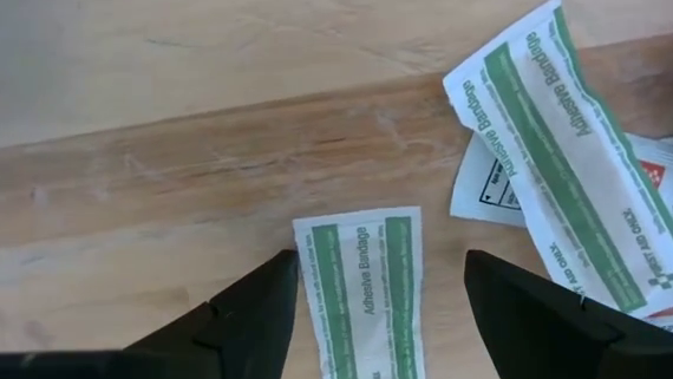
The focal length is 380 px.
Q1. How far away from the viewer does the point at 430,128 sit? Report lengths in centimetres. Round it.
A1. The camera is 9 centimetres from the point at 430,128.

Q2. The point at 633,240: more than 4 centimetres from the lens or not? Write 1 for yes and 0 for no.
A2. 1

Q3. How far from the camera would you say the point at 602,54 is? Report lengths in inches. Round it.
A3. 3 inches, roughly.

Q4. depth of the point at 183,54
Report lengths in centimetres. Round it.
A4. About 8 centimetres from the camera.

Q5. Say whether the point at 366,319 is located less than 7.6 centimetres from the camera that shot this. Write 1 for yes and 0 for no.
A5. 0

